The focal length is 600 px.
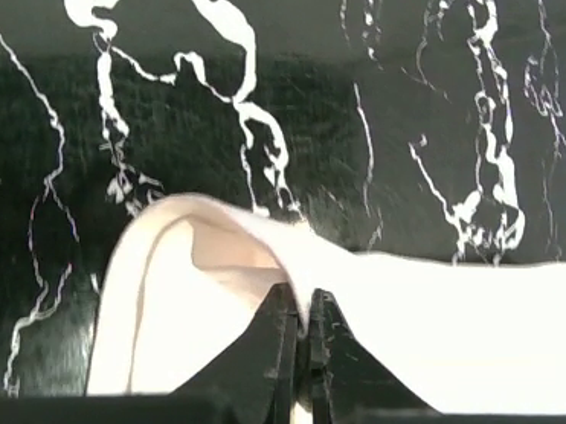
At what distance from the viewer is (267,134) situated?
0.732ft

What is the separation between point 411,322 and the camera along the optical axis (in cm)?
26.6

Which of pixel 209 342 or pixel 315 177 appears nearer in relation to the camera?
pixel 209 342

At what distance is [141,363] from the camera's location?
203 millimetres

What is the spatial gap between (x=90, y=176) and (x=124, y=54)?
41mm

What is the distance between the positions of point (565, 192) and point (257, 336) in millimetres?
269

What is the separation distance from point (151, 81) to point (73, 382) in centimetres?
10.1

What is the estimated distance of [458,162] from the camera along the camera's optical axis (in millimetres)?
275

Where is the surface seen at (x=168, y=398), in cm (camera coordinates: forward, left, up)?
(3.4, 0.7, -1.1)

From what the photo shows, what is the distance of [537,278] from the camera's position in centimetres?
31.4

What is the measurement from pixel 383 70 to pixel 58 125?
0.433 feet

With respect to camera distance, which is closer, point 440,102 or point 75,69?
point 75,69

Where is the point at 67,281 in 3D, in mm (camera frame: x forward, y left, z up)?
(189, 67, -22)

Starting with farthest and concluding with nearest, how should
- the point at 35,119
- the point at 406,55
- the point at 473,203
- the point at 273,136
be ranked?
1. the point at 473,203
2. the point at 406,55
3. the point at 273,136
4. the point at 35,119

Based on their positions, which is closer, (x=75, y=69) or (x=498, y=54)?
(x=75, y=69)

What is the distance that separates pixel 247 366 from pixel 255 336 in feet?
0.05

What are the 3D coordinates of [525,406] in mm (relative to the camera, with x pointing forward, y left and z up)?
(310, -130, -105)

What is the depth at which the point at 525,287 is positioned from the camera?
1.012 feet

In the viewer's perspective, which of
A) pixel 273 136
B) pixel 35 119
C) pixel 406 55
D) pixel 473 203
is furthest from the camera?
pixel 473 203

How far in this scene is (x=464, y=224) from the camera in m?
0.28

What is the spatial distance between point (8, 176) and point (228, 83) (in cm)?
7.9

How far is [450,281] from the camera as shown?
0.28 meters

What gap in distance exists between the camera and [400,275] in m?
0.26
